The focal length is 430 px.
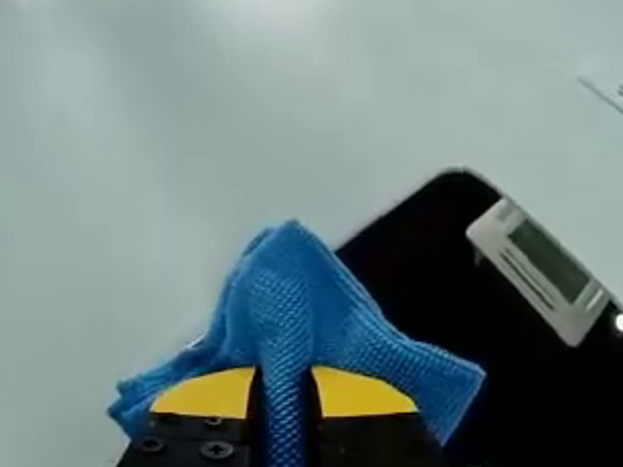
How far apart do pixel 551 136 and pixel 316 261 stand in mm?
176

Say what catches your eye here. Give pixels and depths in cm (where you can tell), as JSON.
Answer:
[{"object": "flat dark mirror", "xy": [563, 393]}, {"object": "blue cleaning cloth", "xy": [286, 322], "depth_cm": 12.1}]

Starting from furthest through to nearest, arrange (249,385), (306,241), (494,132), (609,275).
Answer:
(494,132) → (609,275) → (306,241) → (249,385)

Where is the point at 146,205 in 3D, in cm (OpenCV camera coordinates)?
(-7.4, -1.2, 18.2)

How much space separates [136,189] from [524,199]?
18.8 cm

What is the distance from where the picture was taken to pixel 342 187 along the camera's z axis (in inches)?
7.59

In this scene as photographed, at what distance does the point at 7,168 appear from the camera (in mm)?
189

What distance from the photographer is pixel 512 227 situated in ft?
0.585

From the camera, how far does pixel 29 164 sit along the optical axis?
0.191 meters

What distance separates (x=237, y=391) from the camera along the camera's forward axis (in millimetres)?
99

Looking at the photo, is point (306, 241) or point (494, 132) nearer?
point (306, 241)

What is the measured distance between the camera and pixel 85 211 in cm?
17.8

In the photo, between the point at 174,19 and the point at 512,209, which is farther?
the point at 174,19

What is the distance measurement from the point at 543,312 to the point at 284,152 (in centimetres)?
13.9

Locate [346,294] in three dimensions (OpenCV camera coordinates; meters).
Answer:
(0.011, 0.019, 0.132)

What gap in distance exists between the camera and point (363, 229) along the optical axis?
17.5 centimetres

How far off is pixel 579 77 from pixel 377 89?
170 mm

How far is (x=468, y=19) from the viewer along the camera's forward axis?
0.288m
